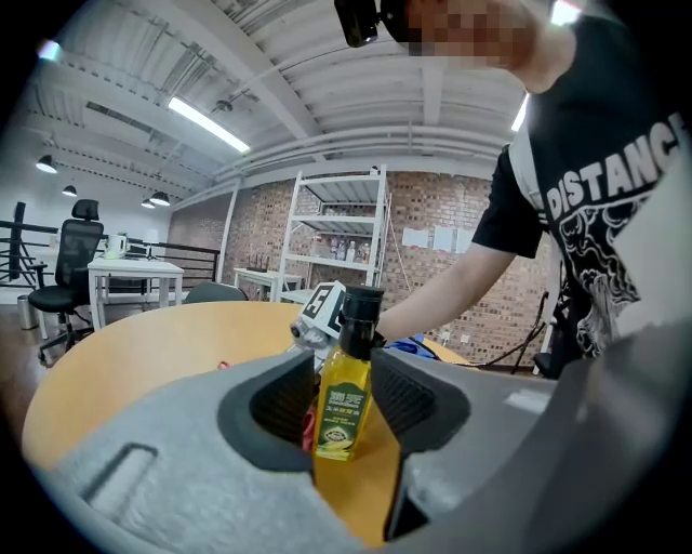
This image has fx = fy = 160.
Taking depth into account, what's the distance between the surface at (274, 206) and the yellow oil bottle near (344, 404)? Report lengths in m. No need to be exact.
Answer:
3.0 m.
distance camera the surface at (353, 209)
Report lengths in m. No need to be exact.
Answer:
2.1 m.
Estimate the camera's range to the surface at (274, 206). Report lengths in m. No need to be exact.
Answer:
2.6 m.
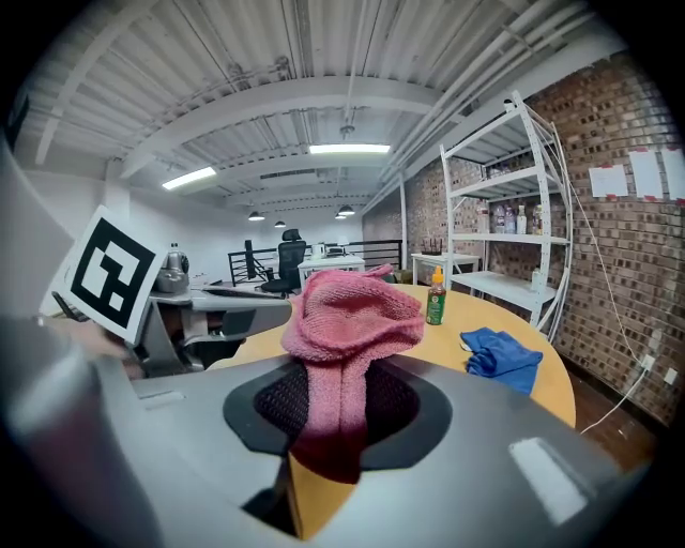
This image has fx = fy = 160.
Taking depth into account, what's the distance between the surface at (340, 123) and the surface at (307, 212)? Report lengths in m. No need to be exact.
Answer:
3.3 m.
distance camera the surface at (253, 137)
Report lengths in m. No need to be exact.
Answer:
2.2 m.
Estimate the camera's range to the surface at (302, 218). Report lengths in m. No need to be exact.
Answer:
5.2 m.
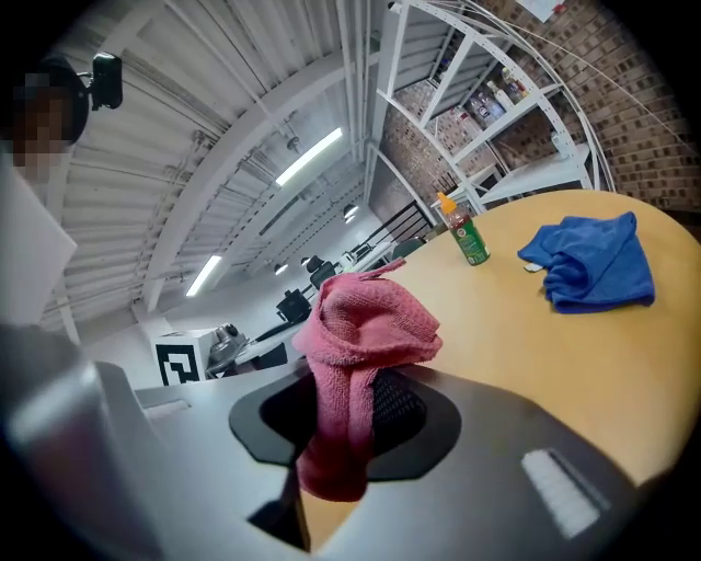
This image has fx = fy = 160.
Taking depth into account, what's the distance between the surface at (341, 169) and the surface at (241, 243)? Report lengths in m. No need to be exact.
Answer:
3.2 m.
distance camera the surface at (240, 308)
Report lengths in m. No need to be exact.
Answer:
4.5 m.
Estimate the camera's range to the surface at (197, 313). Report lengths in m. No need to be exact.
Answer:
3.2 m.
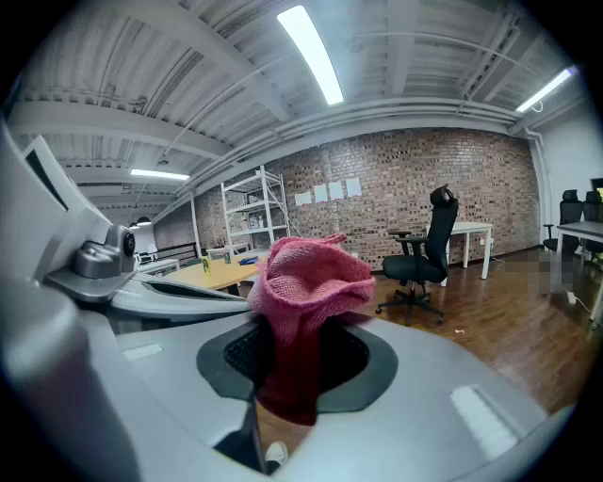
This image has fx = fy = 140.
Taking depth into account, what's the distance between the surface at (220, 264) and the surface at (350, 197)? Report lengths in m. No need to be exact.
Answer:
2.1 m.
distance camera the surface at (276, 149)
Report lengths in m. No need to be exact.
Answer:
2.6 m.
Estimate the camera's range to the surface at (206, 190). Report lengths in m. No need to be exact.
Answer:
3.5 m.
